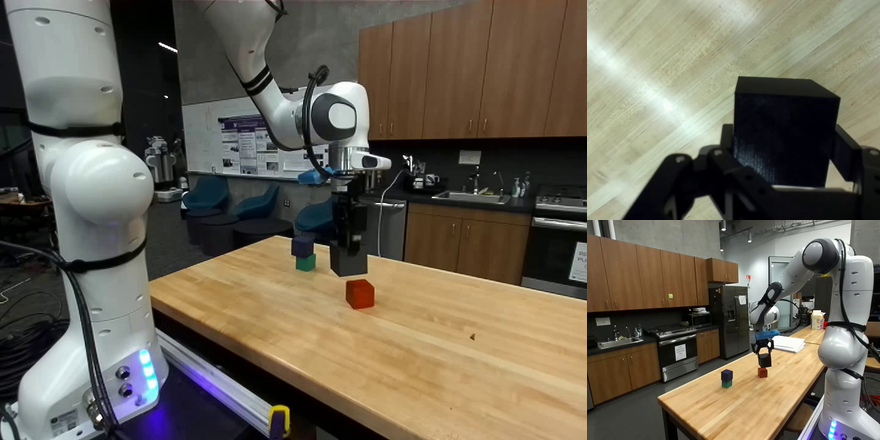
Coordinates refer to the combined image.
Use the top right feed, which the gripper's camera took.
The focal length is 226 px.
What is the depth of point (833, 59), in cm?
27.6
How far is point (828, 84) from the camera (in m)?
0.286
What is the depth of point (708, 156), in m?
0.115
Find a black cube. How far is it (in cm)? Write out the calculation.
Position in the image: (786, 123)
Endpoints: (733, 128), (833, 134)
Apparent span = sqrt((833 - 733)**2 + (134 - 128)**2) = 100 px
Actual span ~ 6.4 cm
Distance = focal length * actual span / apparent span = 226 * 6.4 / 100 = 14.5 cm
